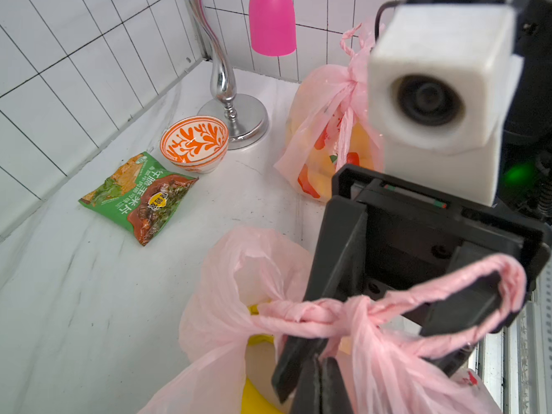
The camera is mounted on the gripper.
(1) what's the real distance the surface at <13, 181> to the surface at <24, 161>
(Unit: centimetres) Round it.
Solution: It comes to 4 centimeters.
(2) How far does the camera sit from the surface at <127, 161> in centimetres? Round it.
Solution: 53 centimeters.
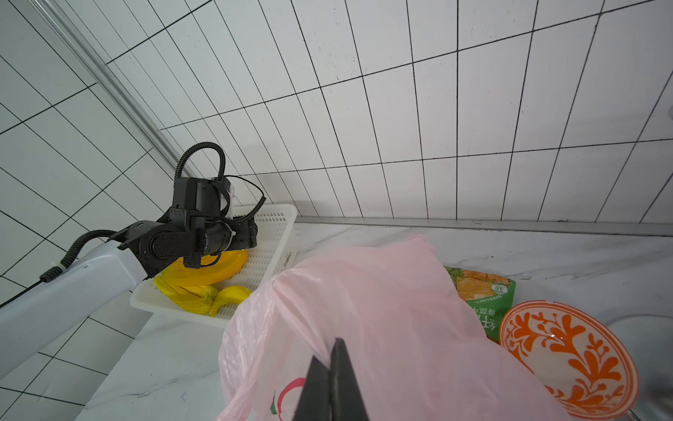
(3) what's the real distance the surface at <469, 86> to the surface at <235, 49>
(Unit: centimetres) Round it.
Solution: It comes to 40 centimeters.
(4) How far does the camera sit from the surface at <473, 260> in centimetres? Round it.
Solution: 44 centimeters.
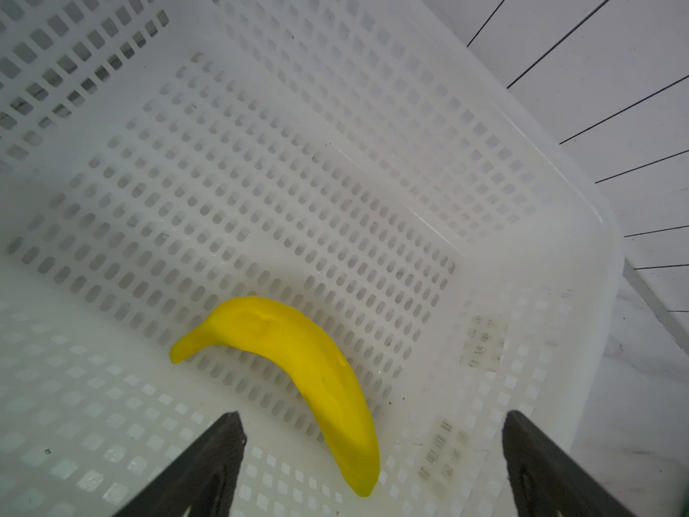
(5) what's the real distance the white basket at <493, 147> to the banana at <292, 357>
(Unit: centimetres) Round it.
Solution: It comes to 17 centimeters.
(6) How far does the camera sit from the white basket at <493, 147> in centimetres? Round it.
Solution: 18 centimeters.
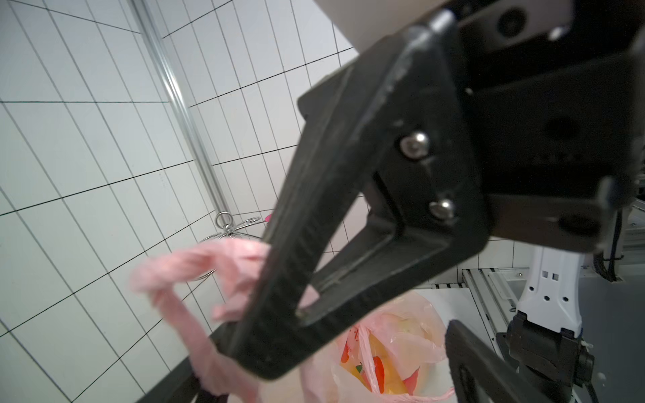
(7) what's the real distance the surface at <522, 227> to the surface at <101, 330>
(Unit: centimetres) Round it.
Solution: It comes to 70 centimeters.
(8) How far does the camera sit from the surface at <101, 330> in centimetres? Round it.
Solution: 46 centimeters.
